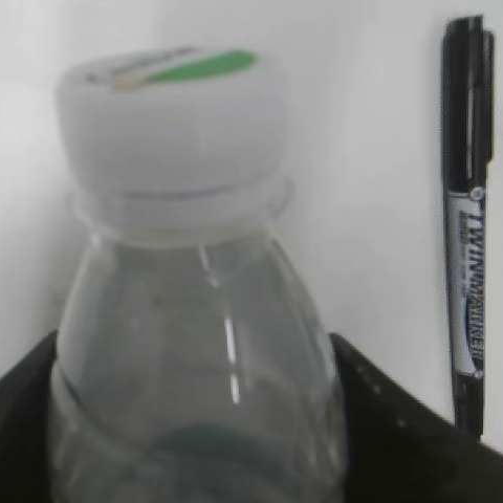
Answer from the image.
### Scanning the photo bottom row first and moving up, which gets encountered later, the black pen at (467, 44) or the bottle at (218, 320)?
The black pen

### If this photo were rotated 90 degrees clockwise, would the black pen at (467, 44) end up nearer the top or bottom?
Bottom

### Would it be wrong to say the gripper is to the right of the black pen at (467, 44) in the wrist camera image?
Yes

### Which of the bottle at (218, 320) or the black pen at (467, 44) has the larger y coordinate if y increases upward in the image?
The black pen

